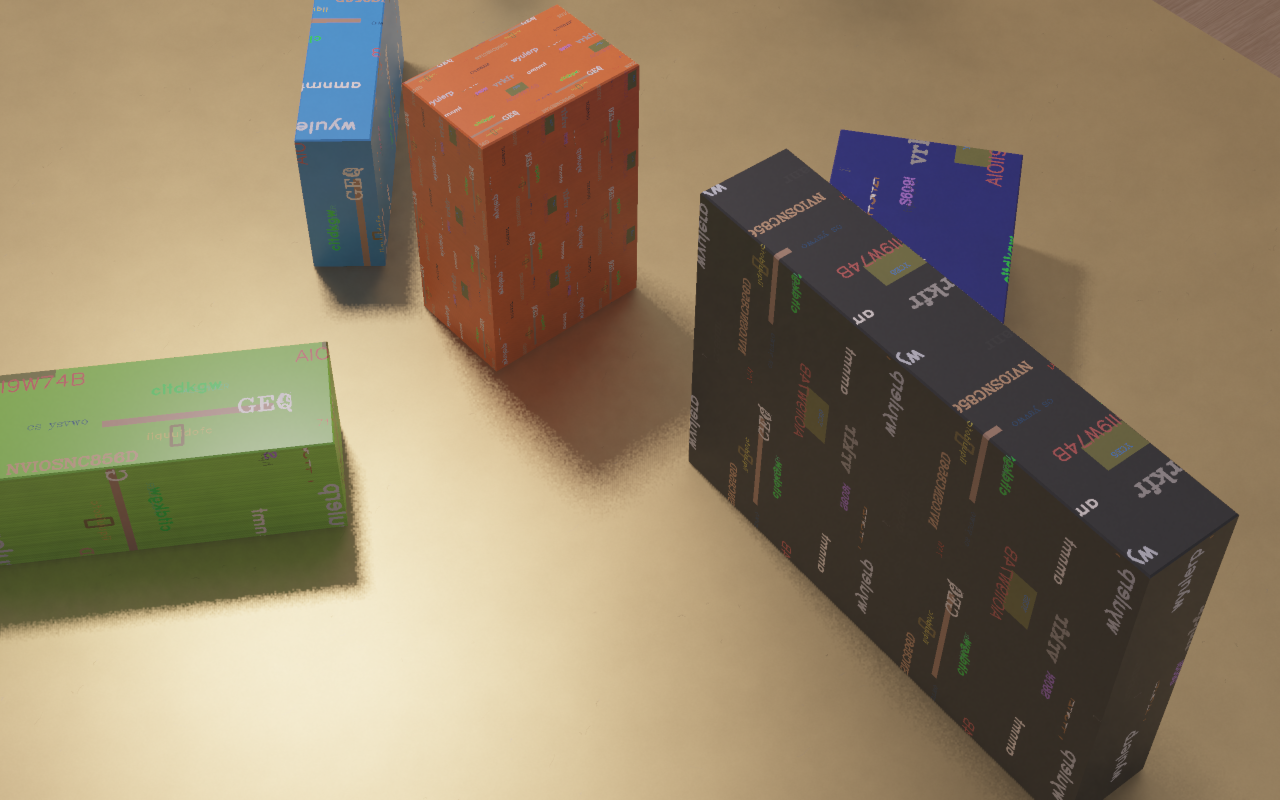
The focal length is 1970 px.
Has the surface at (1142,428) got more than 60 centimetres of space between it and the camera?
yes

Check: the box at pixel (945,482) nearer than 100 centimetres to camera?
yes

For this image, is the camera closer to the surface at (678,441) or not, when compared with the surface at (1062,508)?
no

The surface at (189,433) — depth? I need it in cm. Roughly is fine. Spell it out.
ninety-four centimetres

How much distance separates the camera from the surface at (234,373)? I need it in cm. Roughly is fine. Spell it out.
ninety-six centimetres

